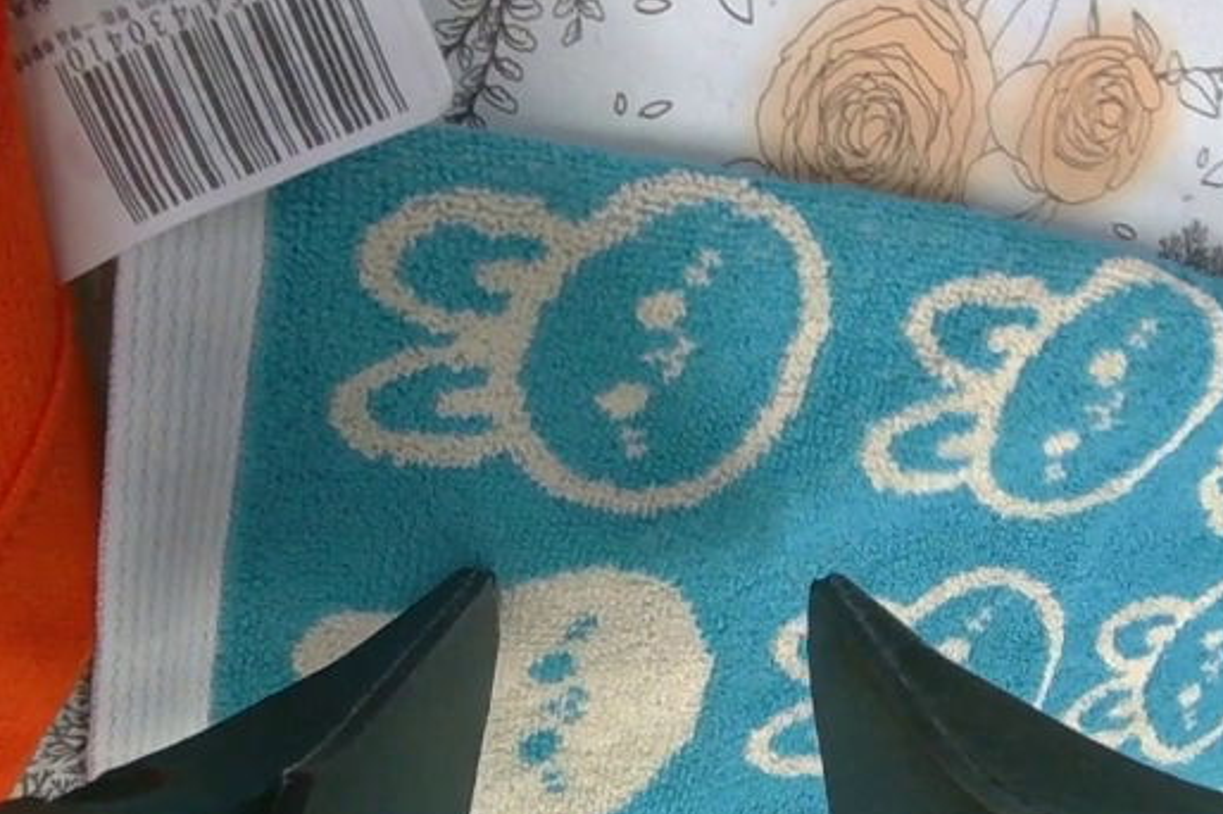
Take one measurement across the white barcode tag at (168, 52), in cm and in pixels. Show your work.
True span: about 4.2 cm
Endpoints: (20, 82), (417, 3)
Apparent span = sqrt((417 - 20)^2 + (82 - 3)^2) = 405 px
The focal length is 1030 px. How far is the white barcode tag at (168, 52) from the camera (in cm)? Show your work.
Distance = focal length * true span / apparent span = 1030 * 4.2 / 405 = 10.7 cm
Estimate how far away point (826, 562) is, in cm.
16.9
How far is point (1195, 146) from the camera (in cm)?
17.4
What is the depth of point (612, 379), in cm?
14.1
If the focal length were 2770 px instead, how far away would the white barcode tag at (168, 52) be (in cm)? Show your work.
Distance = focal length * true span / apparent span = 2770 * 4.2 / 405 = 28.7 cm
